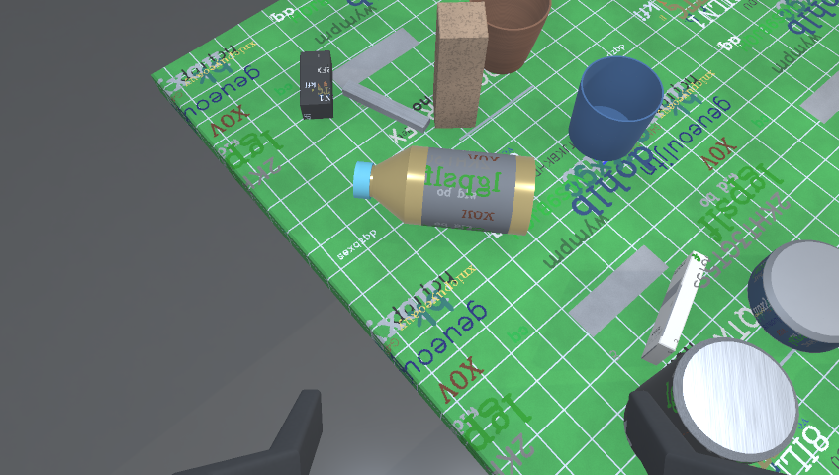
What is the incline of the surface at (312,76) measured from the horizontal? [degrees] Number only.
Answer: 0
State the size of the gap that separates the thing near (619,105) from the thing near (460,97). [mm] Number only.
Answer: 82
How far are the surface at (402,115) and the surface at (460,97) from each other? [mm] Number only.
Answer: 63
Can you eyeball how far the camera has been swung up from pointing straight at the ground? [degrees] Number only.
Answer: 26
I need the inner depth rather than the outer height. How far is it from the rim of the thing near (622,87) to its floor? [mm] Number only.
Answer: 63
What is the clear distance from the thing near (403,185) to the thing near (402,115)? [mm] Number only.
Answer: 46
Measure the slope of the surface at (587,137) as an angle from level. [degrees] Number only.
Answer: 86
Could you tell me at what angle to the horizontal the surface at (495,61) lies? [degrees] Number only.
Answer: 80
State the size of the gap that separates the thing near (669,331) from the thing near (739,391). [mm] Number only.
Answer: 10
